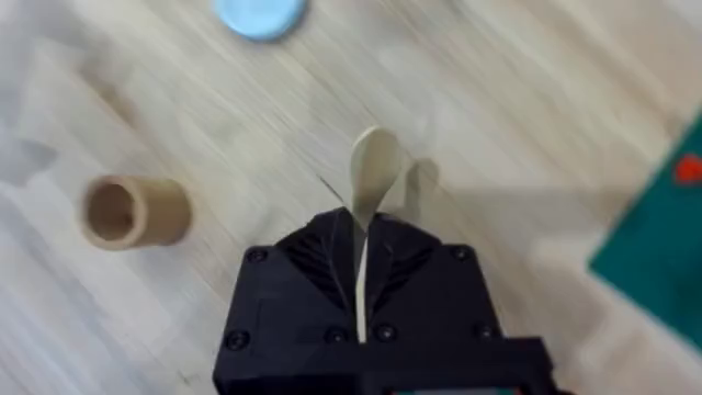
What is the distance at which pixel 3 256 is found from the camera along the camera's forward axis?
15.09 inches

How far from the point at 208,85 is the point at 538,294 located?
1.063ft

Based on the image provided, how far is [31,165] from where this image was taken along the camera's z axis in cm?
38.1

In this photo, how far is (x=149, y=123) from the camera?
14.25 inches

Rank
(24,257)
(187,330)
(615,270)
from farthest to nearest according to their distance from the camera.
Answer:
(24,257)
(187,330)
(615,270)

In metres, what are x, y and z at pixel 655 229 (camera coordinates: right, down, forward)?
(0.222, 0.028, 0.296)

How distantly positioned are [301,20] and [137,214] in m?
0.204

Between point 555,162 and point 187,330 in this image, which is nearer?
point 555,162

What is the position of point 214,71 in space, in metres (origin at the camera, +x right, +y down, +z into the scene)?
(-0.124, -0.106, 0.353)

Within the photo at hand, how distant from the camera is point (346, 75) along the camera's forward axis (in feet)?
1.098

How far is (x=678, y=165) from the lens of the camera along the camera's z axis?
294 mm

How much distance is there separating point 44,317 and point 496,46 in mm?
469

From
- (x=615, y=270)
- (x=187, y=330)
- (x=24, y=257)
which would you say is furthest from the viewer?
(x=24, y=257)

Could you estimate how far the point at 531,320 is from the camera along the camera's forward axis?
309 millimetres

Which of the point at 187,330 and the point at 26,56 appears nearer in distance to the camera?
the point at 187,330

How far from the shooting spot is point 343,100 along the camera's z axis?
33.5 cm

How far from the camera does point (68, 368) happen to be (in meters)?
0.369

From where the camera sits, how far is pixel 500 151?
0.315 meters

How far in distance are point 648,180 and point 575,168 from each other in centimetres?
5.2

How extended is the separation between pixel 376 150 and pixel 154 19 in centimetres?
28.5

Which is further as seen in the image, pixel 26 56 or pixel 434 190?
pixel 26 56

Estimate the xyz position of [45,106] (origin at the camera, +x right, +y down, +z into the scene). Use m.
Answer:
(-0.293, -0.080, 0.378)

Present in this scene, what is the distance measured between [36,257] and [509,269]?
426 mm
